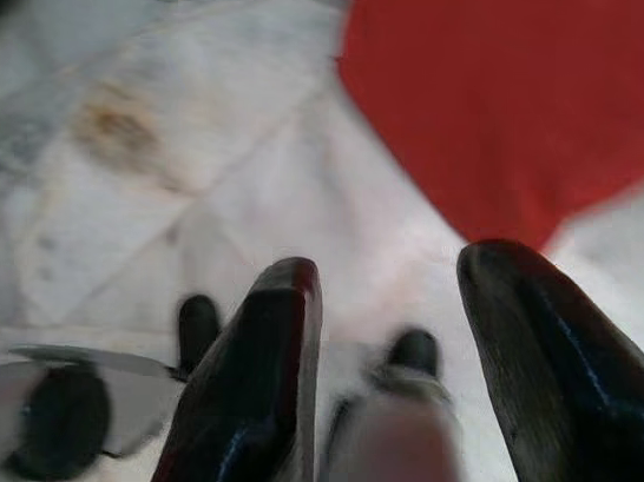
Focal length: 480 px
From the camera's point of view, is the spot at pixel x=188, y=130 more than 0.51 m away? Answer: yes
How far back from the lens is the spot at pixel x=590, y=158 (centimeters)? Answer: That's 41.1 cm.
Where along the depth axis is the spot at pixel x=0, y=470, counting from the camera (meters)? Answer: That's 0.300 m.
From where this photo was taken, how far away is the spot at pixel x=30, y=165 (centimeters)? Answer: 82.6 cm or so.
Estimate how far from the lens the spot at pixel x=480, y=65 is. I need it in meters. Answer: I'd estimate 0.421 m.
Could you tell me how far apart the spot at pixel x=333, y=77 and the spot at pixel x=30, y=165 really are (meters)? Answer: It's about 0.551 m.
